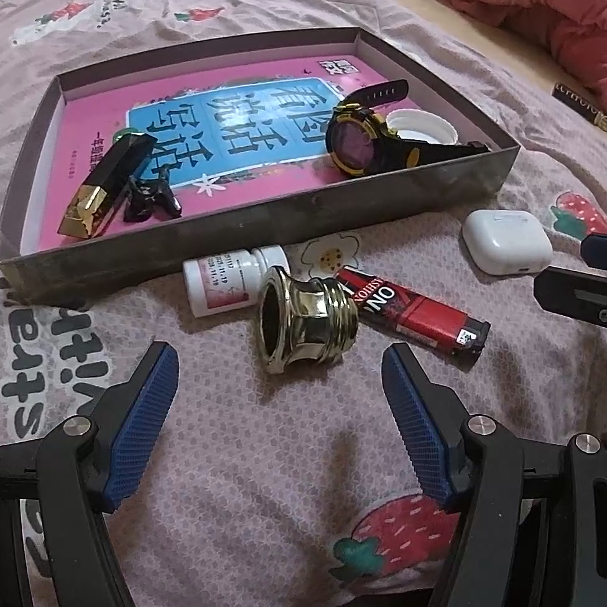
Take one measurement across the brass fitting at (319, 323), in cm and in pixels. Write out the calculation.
Real size ≈ 4.3 cm
Edges: (258, 319), (358, 326)
Size in the image = sqrt((358 - 258)^2 + (326 - 319)^2) = 100 px
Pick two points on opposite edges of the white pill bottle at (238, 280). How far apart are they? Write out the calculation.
Real size ≈ 2.5 cm
Edges: (232, 252), (244, 307)
Size in the image = sqrt((244 - 232)^2 + (307 - 252)^2) = 56 px
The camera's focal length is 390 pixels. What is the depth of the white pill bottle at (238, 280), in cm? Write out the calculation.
Distance = focal length * real size / size in the image = 390 * 2.5 / 56 = 17.4 cm
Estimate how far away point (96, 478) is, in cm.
6.1
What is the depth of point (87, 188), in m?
0.182
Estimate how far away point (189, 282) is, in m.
0.160
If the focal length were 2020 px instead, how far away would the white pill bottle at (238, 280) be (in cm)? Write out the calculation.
Distance = focal length * real size / size in the image = 2020 * 2.5 / 56 = 90.2 cm
